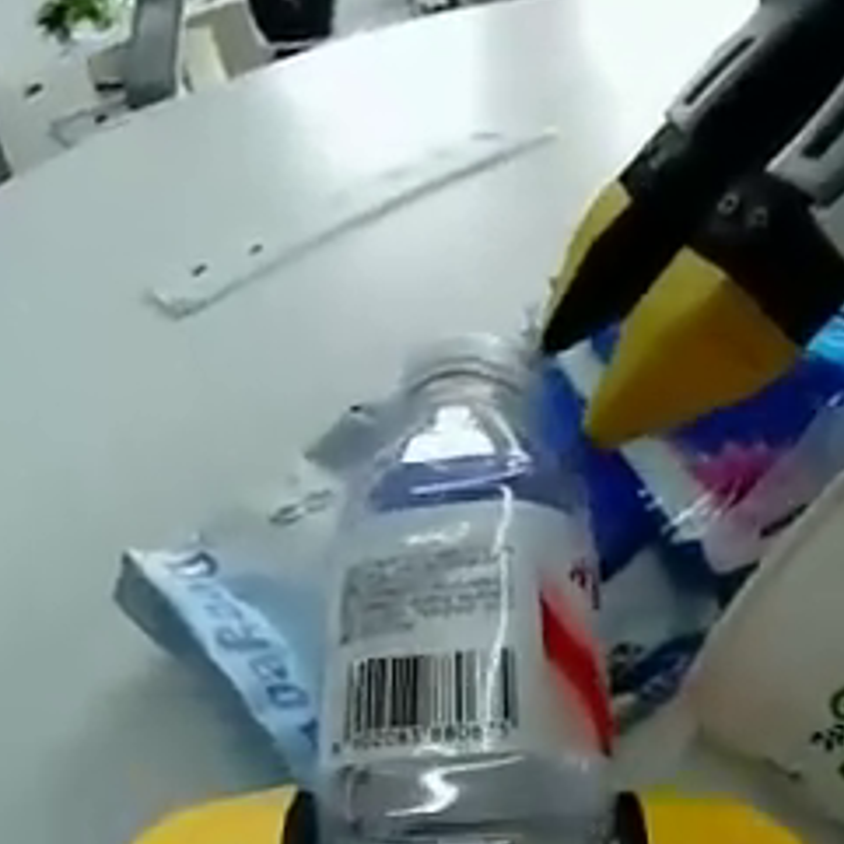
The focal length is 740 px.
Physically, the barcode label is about 0.024 m in length.
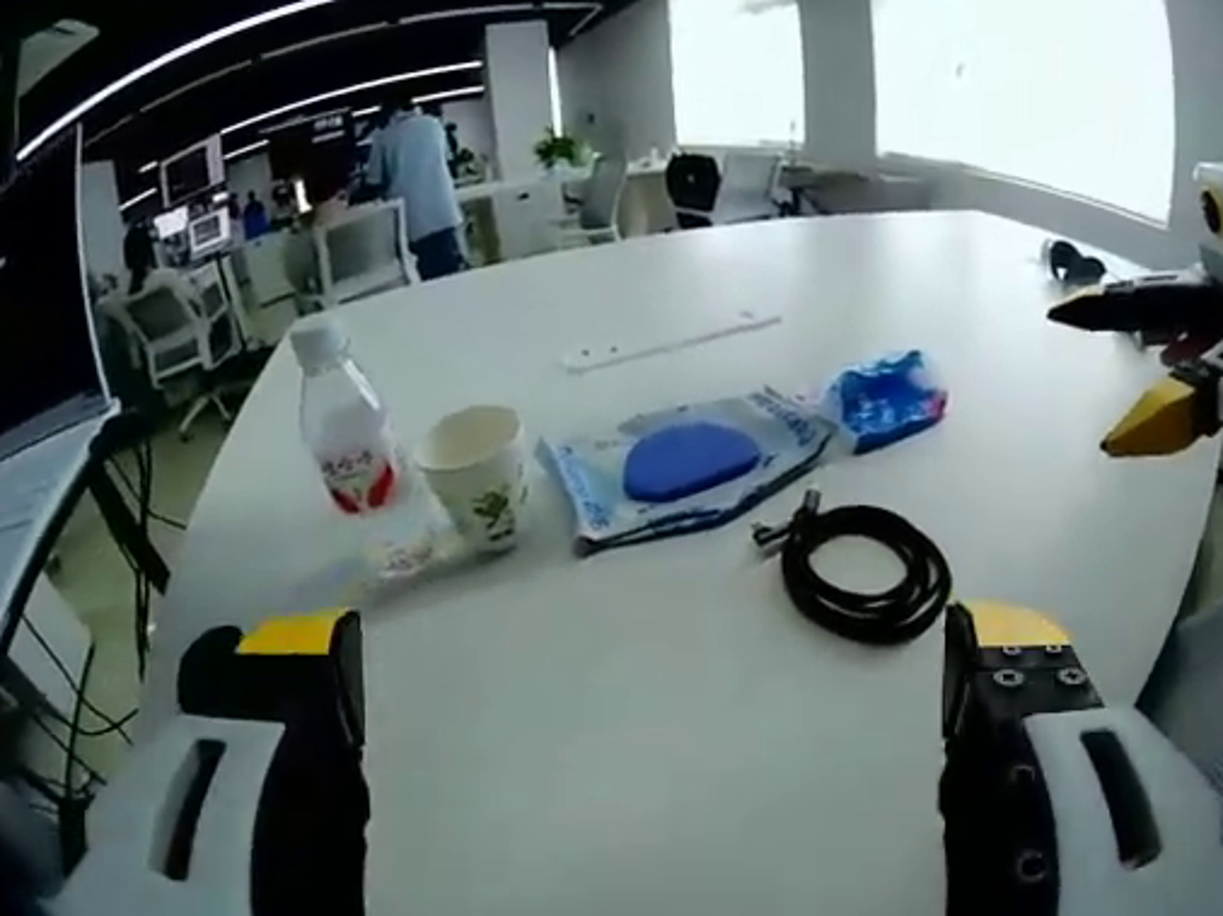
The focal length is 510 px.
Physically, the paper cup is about 0.092 m in length.
